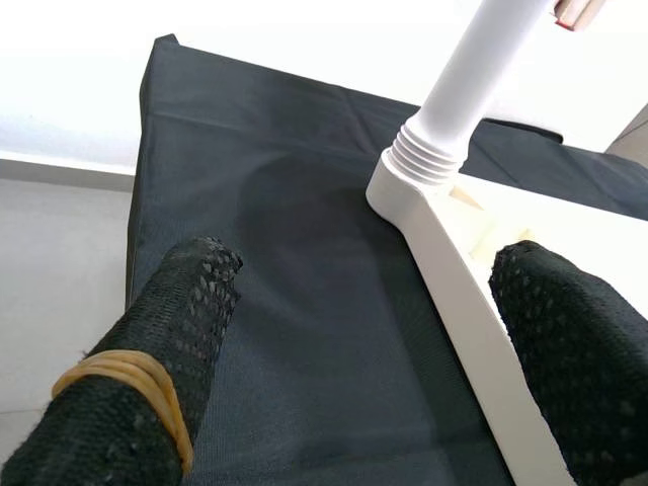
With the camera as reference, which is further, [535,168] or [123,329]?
[535,168]

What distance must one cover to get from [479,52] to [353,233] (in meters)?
0.128

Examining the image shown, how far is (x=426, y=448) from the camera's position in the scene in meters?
0.170

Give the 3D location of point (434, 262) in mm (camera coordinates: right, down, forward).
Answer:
(66, 17, 245)

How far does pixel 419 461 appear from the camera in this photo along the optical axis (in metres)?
0.165

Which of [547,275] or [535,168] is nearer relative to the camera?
[547,275]

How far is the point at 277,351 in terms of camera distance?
0.588 ft

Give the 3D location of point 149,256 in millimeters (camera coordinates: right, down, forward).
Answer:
(-87, 11, 201)

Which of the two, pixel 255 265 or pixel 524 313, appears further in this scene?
pixel 255 265

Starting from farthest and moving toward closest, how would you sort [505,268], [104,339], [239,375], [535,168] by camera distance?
1. [535,168]
2. [239,375]
3. [505,268]
4. [104,339]

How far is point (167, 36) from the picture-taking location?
41.9cm

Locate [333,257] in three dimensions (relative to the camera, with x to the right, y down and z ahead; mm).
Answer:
(5, 14, 240)

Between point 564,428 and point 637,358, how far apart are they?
0.74 inches

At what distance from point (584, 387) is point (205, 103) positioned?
0.326 m

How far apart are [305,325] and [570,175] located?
20.55 inches

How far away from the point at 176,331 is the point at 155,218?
169 millimetres

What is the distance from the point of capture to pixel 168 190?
0.238 meters

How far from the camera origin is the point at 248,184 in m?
0.269

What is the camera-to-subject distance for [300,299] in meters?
0.208

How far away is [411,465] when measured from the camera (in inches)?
6.41

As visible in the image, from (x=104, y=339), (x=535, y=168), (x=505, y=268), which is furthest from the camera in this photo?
(x=535, y=168)

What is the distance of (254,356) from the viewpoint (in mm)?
174

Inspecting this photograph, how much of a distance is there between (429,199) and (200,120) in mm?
180
